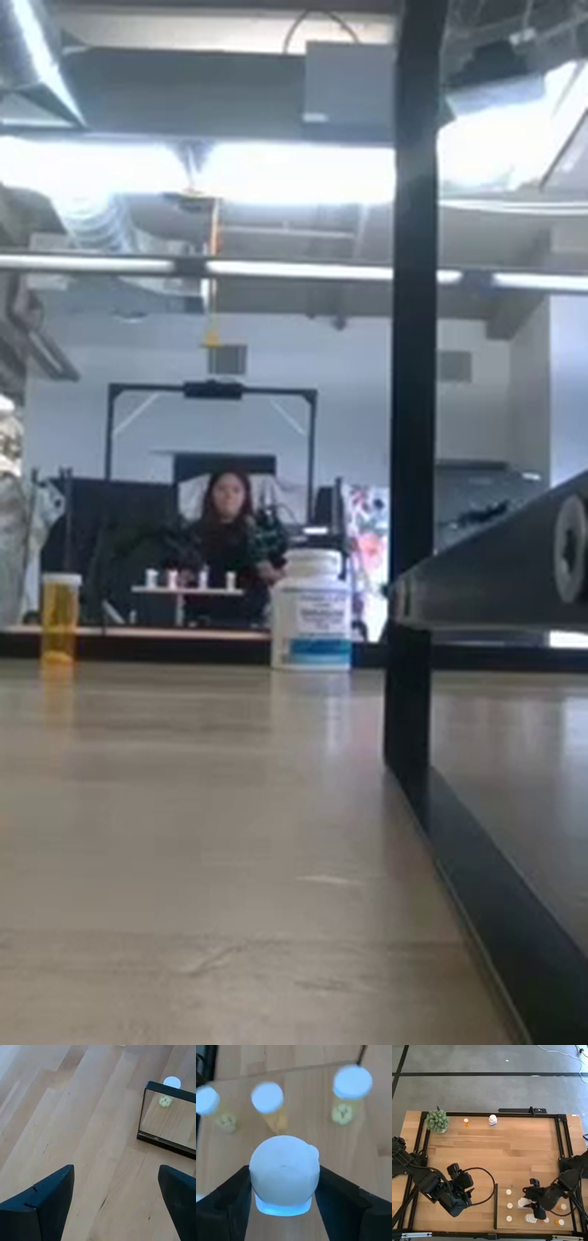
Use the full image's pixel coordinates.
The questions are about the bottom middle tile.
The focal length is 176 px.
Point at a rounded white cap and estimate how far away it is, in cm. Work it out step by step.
Position in the image: (284, 1175)
Endpoints: (284, 1135), (284, 1215)
Span in pixels = 1215 - 1135 = 80 px
Real span ≈ 4.4 cm
Depth = focal length × real span / span in pixels = 176 × 4.4 / 80 = 9.7 cm
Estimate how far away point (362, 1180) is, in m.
0.160
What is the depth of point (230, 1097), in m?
0.231
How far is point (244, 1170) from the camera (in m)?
0.093
